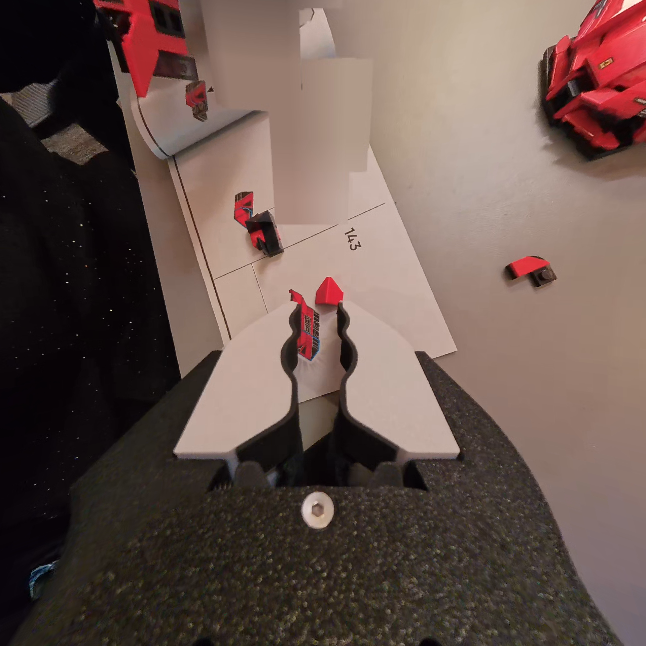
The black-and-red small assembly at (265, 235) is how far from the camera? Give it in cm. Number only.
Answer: 16.3
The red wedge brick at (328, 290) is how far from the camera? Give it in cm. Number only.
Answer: 15.2
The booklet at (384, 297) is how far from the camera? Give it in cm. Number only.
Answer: 15.2
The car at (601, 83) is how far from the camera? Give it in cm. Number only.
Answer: 11.9
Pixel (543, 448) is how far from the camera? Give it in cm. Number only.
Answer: 13.0
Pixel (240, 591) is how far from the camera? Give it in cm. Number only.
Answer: 4.1
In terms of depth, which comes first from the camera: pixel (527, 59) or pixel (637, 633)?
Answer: pixel (637, 633)
